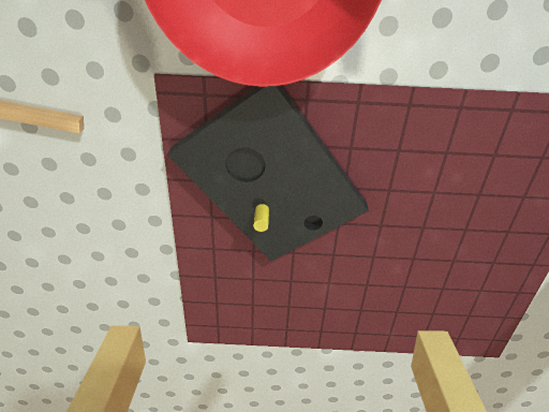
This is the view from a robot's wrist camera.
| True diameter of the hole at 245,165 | 2.4 cm |
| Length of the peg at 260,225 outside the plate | 1.7 cm |
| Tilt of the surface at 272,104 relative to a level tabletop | 0° |
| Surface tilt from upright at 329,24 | 46° |
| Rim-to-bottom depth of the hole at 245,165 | 0.3 cm |
